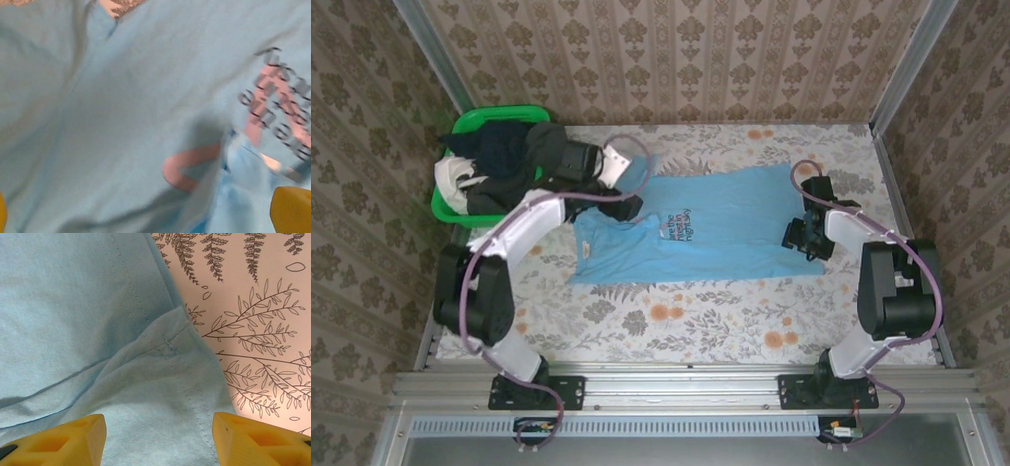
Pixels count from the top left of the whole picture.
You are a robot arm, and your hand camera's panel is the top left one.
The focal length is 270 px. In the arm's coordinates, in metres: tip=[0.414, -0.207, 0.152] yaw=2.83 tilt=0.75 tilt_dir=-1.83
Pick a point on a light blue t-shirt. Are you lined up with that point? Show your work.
Light blue t-shirt: pixel (137, 75)
Going straight down, the gripper lands at: (146, 192)
Gap right in the picture ≈ -0.006 m
Gap up in the picture ≈ 0.102 m
Picture right, in the arm's axes = (cos(yaw), sin(yaw)) = (cos(2.83), sin(2.83)) = (-0.952, 0.307)
Picture up, in the arm's axes = (-sin(yaw), cos(yaw)) = (-0.307, -0.952)
Move = gap right × picture right + gap up × picture up = -0.006 × (-0.952, 0.307) + 0.102 × (-0.307, -0.952) = (-0.026, -0.099) m
New position = tip + move = (0.414, -0.207) + (-0.026, -0.099) = (0.388, -0.306) m
Distance to move = √((-0.026)² + (-0.099)²) = 0.102 m
Lined up (within 0.02 m)? 0.102 ≥ 0.02, so no
